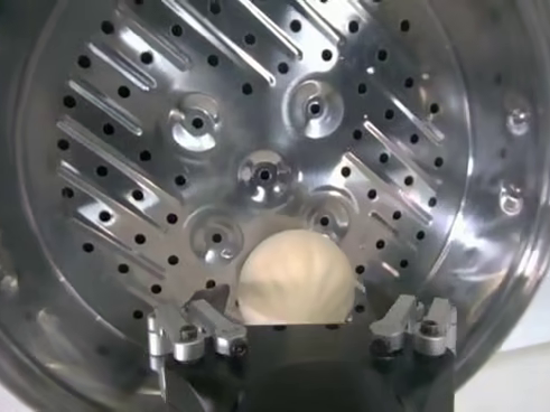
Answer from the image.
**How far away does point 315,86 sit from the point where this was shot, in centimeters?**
22.9 centimeters.

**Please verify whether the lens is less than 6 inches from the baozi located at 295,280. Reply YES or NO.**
NO.

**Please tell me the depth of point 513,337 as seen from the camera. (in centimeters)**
47.8 centimeters.

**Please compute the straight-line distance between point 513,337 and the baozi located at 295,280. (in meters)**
0.409 meters.

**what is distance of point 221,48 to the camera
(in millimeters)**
218 millimeters.

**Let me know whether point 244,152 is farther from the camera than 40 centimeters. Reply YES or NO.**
NO.

